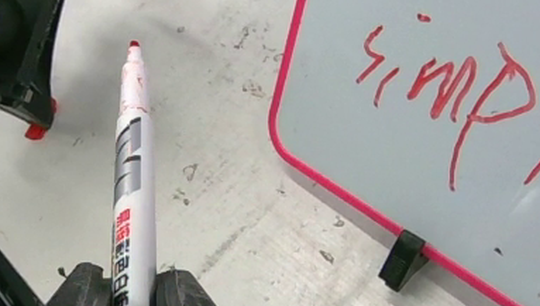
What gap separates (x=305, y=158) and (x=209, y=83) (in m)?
0.127

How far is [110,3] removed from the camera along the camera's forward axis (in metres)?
0.572

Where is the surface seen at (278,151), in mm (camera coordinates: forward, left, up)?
(413, -4, 1)

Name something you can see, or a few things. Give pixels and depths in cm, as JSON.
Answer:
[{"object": "marker", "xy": [131, 217], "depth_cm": 13.8}]

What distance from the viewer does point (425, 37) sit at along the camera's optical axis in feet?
1.078

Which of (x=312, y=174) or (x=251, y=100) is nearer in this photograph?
(x=312, y=174)

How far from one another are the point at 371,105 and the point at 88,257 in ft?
0.750

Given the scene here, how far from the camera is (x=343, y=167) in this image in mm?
379

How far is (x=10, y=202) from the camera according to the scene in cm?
48.4

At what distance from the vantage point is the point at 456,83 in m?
0.323

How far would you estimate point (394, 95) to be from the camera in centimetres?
34.7

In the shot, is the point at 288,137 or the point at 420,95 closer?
the point at 420,95

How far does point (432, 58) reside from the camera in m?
0.328

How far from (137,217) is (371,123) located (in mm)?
239

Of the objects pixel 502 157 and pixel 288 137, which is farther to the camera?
pixel 288 137

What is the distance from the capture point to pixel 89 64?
1.771ft

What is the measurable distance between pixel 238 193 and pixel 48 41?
0.191 metres

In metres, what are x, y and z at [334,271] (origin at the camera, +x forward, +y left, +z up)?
(0.385, -0.038, -0.073)
